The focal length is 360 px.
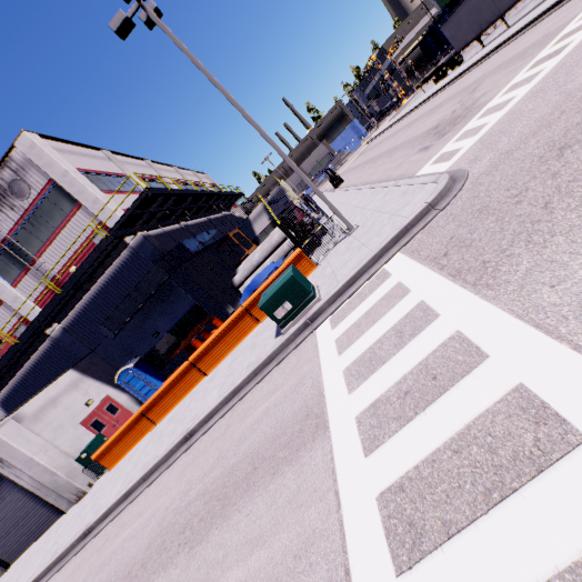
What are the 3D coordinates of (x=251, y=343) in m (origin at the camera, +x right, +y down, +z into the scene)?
(-1.37, 1.91, 12.77)

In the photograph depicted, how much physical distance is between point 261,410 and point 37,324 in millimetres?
17500

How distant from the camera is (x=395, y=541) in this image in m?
3.04

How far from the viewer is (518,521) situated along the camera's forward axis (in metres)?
2.40

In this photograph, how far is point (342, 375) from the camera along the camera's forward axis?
6.15 meters

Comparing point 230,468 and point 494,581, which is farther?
point 230,468

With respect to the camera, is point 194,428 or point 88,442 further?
point 88,442

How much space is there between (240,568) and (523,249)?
566cm

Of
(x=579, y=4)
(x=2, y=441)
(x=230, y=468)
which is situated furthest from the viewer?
(x=2, y=441)

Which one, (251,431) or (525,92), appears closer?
(251,431)

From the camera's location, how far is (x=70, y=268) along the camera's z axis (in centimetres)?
2228

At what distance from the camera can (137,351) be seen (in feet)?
77.5

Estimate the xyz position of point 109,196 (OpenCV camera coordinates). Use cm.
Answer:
(-1103, -575, 2280)

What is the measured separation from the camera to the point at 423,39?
53066 mm

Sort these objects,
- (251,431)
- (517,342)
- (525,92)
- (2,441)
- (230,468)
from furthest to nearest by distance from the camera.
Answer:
1. (2,441)
2. (525,92)
3. (251,431)
4. (230,468)
5. (517,342)

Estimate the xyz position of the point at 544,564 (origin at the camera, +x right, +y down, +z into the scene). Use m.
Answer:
(1.63, 1.75, 2.10)

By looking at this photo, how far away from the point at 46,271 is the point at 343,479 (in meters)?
23.6

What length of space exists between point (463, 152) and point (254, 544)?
1124cm

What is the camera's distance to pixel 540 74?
10403 mm

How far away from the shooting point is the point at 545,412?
2821 mm

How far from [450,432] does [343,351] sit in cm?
348

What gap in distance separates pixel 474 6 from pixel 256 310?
28.8 metres

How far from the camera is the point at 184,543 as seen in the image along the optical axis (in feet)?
20.2
